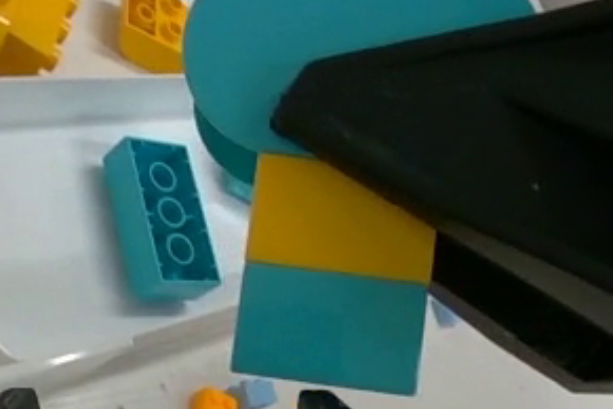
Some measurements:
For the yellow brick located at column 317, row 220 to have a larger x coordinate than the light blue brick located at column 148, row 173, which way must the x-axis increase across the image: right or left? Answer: right
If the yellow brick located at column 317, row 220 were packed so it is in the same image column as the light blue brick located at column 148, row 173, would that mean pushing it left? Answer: yes
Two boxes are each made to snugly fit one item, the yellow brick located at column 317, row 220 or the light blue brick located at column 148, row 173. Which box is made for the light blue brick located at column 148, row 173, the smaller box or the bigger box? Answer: the bigger box
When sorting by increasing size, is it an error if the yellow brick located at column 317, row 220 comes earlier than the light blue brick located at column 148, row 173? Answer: no
